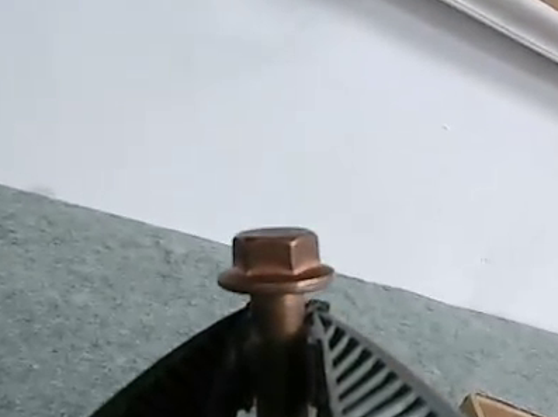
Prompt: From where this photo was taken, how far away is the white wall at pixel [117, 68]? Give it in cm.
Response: 43 centimetres

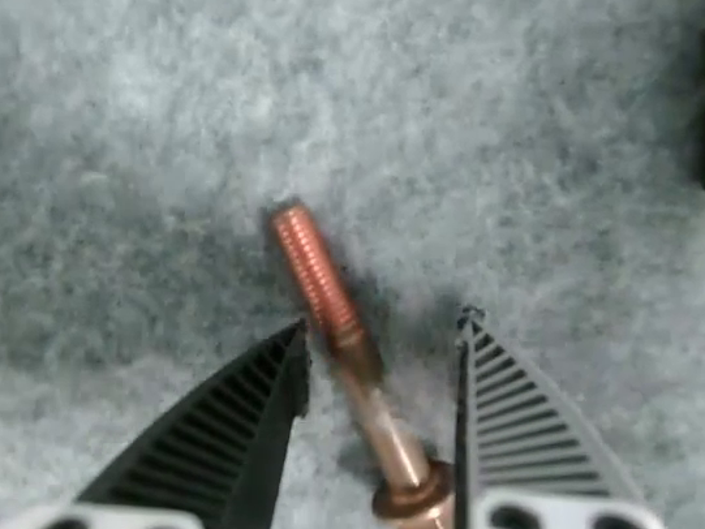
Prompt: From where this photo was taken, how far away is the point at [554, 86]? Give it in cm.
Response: 12 centimetres

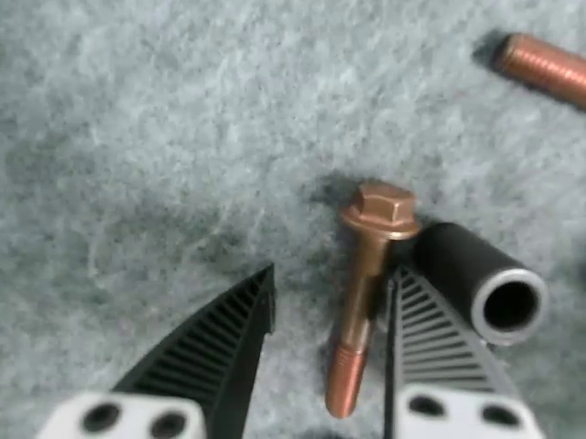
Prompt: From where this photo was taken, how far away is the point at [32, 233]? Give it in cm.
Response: 11 centimetres

